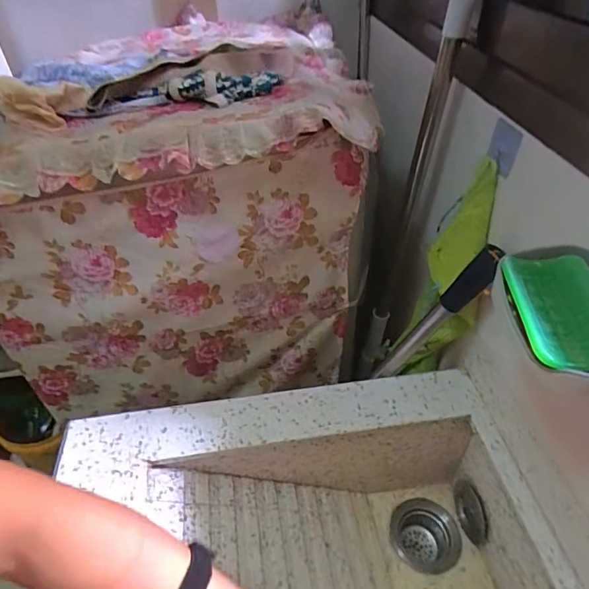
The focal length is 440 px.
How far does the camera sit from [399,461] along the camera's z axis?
677mm

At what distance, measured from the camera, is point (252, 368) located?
776mm

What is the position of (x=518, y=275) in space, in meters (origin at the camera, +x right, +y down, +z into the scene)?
(0.189, -0.016, 0.370)

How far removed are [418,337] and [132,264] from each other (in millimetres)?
402

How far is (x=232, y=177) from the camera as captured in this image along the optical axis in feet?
1.759

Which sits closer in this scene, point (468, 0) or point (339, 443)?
point (468, 0)

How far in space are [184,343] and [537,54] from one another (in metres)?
0.639

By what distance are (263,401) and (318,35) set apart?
748mm

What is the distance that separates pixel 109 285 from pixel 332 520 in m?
0.473

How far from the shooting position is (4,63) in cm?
85.8

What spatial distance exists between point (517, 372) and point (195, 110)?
1.645 ft

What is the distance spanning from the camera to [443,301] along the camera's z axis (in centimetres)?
56.5

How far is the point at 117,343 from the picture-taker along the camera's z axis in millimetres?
685

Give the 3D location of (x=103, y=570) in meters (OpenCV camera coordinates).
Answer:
(-0.127, 0.184, 0.293)

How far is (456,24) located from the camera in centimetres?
52.7

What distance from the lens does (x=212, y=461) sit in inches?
23.23

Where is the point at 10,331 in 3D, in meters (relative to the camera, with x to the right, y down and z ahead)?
(-0.414, 0.053, 0.640)

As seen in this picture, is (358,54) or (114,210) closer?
(114,210)

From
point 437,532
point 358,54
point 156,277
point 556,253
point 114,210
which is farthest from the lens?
point 358,54

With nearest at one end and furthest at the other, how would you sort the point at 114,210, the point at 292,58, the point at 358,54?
the point at 114,210 → the point at 292,58 → the point at 358,54

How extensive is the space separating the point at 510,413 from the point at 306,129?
0.421 meters

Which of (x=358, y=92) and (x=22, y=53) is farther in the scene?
(x=22, y=53)

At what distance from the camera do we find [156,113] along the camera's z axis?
1.836 ft
